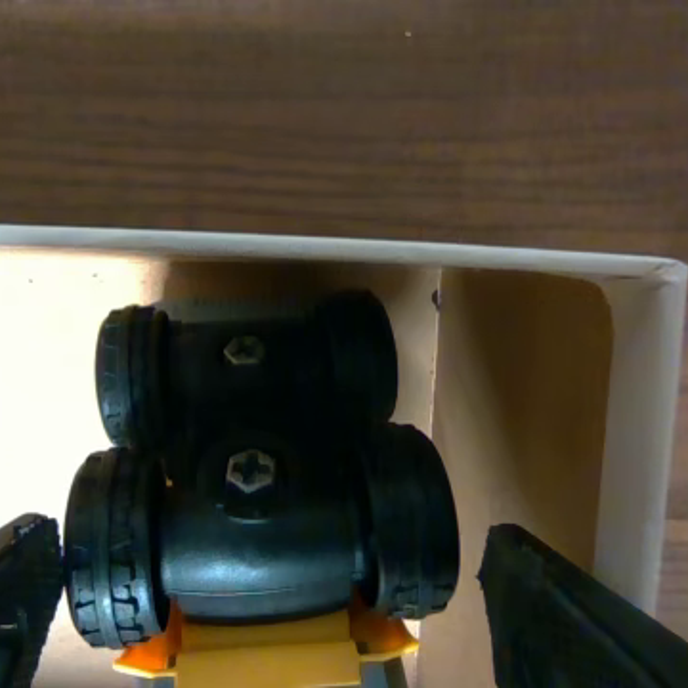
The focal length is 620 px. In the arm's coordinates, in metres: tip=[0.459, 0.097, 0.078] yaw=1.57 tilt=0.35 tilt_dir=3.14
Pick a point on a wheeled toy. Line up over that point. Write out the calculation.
Wheeled toy: at (243, 469)
Spot straight below the gripper: (266, 565)
Offset right in the picture ≈ -0.004 m
Offset up in the picture ≈ 0.014 m
Picture right, in the arm's axes = (cos(yaw), sin(yaw)) = (cos(1.57), sin(1.57)) = (0.001, 1.000)
Picture up, in the arm's axes = (-sin(yaw), cos(yaw)) = (-1.000, 0.001)
Move = offset right × picture right + offset up × picture up = -0.004 × (0.001, 1.000) + 0.014 × (-1.000, 0.001) = (-0.014, -0.004) m
Goal = tip + move = (0.459, 0.097) + (-0.014, -0.004) = (0.445, 0.093) m
Distance to move = √((-0.014)² + (-0.004)²) = 0.015 m
Lined up already (within 0.02 m)? 0.015 < 0.02, so yes
